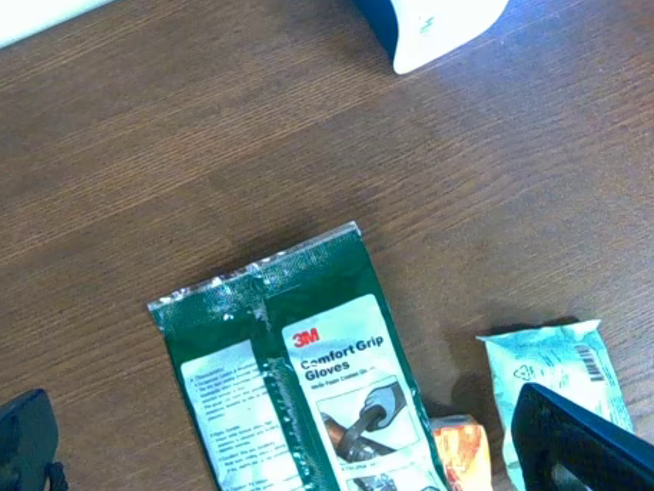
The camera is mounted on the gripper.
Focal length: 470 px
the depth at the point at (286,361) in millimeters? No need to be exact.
About 275 millimetres.
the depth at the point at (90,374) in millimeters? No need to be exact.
About 287 millimetres.
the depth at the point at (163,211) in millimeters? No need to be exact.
About 307 millimetres.
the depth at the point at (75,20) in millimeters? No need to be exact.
About 321 millimetres.
